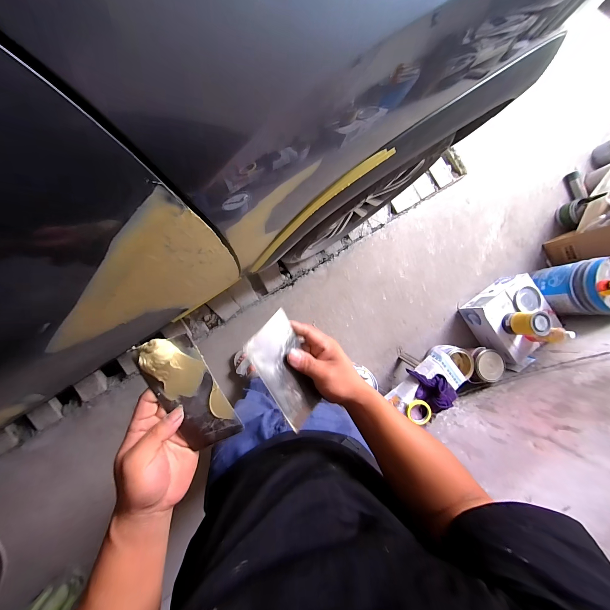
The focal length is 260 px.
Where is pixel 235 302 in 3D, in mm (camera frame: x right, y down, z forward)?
(-343, -13, 1269)

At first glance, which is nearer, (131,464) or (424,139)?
(131,464)

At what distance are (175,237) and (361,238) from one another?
3.896 feet

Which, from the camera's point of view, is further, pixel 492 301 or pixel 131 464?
pixel 492 301

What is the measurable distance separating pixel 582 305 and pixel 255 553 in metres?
1.74

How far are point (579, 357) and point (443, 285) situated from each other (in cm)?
62.8

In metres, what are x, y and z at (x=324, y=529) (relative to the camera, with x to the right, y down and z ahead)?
(0.021, 0.234, 0.266)

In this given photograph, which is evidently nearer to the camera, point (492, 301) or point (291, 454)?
point (291, 454)

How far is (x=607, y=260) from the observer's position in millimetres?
1149

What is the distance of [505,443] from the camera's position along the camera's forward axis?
3.176ft

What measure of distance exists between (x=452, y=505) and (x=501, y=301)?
1.26 metres

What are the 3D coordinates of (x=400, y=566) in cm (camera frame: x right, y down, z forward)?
(7.9, 21.8, 21.3)

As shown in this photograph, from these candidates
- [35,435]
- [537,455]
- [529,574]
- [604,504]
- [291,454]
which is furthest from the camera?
[35,435]

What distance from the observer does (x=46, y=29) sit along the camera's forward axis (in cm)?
17.2

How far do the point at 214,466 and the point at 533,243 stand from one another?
1952 mm

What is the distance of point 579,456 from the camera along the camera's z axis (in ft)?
2.60

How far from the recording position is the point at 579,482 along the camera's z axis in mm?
729

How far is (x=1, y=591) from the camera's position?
1.02 meters

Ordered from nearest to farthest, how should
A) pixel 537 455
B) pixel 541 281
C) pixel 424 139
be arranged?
pixel 424 139 → pixel 537 455 → pixel 541 281

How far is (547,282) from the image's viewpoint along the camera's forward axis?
135.8 centimetres

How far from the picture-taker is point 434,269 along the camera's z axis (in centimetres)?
139.2

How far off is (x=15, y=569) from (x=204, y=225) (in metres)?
1.74

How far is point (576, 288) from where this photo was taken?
1.23m
